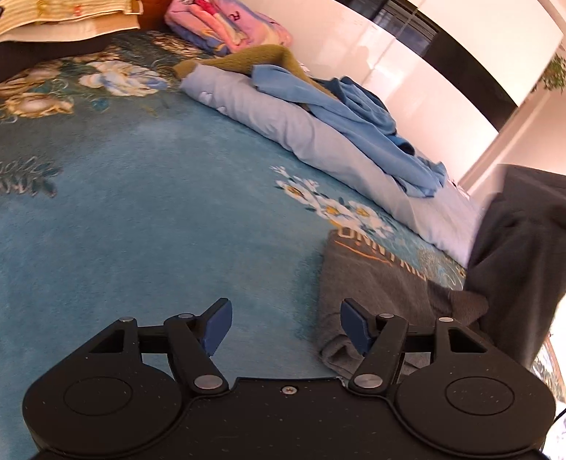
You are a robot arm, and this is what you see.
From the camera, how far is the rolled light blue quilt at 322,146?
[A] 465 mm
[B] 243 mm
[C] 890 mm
[A] 465 mm
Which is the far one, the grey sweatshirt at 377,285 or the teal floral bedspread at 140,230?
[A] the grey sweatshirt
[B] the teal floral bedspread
[A] the grey sweatshirt
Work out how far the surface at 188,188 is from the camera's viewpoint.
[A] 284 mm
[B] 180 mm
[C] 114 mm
[A] 284 mm
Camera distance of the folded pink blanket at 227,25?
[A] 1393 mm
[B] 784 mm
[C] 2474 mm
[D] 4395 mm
[B] 784 mm
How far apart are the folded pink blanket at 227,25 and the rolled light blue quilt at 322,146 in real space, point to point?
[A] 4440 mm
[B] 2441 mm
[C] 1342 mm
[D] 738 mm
[D] 738 mm
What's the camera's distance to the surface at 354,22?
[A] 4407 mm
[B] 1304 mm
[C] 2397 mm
[B] 1304 mm
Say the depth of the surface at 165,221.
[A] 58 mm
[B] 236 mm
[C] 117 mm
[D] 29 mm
[B] 236 mm
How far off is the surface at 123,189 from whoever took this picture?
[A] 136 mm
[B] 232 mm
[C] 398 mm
[B] 232 mm
